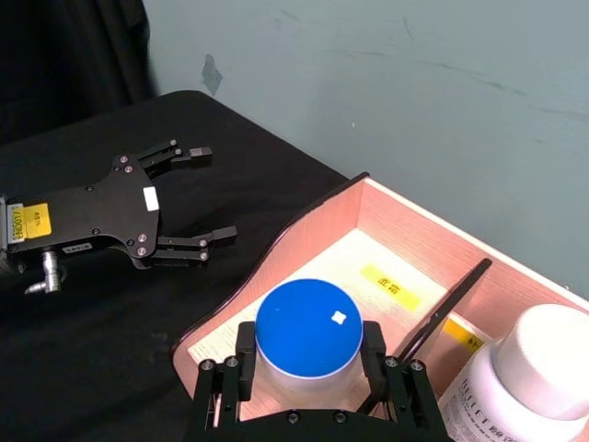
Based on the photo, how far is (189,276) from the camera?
1.267ft

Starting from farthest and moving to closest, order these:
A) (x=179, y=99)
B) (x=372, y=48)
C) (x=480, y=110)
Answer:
(x=179, y=99)
(x=372, y=48)
(x=480, y=110)

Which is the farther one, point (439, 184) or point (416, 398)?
point (439, 184)

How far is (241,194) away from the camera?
489mm

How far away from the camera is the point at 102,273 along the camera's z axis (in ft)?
1.283

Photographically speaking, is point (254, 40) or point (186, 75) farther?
point (186, 75)

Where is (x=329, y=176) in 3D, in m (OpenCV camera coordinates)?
(0.052, -0.064, 0.517)

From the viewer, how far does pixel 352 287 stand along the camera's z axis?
0.275 m

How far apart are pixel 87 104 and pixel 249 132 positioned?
48.3 centimetres

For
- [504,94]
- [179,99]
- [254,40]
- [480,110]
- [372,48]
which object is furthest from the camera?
[179,99]

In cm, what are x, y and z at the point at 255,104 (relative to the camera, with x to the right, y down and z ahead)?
(-6.3, -19.8, 61.3)

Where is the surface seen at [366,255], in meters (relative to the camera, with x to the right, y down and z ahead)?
(0.061, 0.028, 0.298)

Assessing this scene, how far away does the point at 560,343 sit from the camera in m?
0.126

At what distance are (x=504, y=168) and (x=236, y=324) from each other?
0.955 feet

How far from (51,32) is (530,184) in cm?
89.6

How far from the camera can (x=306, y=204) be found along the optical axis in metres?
0.471

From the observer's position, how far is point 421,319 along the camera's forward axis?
0.840 feet

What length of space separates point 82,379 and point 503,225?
428 mm

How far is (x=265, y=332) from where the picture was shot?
0.152m

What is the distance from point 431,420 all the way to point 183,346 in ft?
0.552

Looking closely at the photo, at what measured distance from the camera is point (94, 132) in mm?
612

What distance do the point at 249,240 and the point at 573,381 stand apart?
0.340 metres

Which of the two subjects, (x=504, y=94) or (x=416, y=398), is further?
(x=504, y=94)
